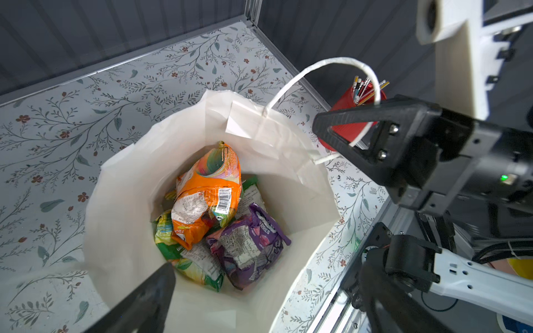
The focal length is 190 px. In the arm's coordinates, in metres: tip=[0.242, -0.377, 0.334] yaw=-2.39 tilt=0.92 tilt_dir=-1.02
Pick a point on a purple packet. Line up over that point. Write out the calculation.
Purple packet: at (247, 245)
Where the gripper would land: (229, 264)
Error right in the image: about 0.016 m
Error up in the image: about 0.020 m
Image right, in the arm's axes = (cos(yaw), sin(yaw)) = (cos(-2.39), sin(-2.39)) = (-0.731, -0.683)
Image up, in the arm's axes = (-sin(yaw), cos(yaw)) = (0.683, -0.731)
Move = error right * image right + error up * image up = 0.016 * (-0.731, -0.683) + 0.020 * (0.683, -0.731) = (0.002, -0.026) m
Goal = tip + move = (0.242, -0.377) + (0.002, -0.026) = (0.244, -0.403) m
Distance to move = sqrt(0.002^2 + (-0.026)^2) = 0.026 m
Lined up before the move (within 0.02 m)? 0.026 >= 0.02, so no
